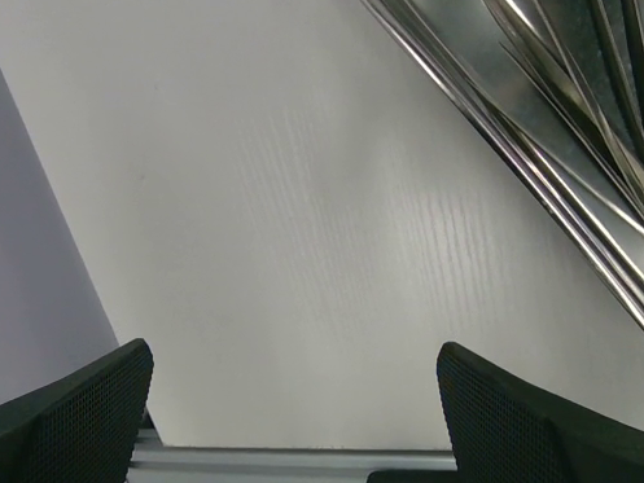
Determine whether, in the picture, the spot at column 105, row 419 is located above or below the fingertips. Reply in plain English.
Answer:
The spot at column 105, row 419 appears below the fingertips in the picture.
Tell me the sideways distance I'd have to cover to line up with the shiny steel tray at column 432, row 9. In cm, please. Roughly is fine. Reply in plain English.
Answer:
For the shiny steel tray: 6 cm right.
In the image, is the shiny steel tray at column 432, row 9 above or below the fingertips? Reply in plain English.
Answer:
The shiny steel tray at column 432, row 9 appears above the fingertips in the image.
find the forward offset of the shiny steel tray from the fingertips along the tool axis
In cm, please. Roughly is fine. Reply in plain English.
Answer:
The shiny steel tray: 15 cm.
